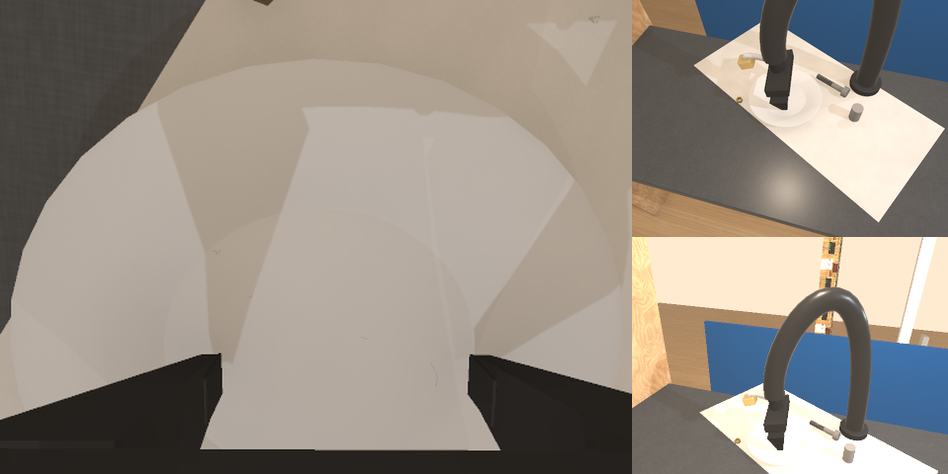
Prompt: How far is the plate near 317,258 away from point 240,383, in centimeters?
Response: 5.9

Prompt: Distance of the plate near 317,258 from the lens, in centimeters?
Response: 13.5

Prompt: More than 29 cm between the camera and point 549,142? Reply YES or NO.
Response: NO.

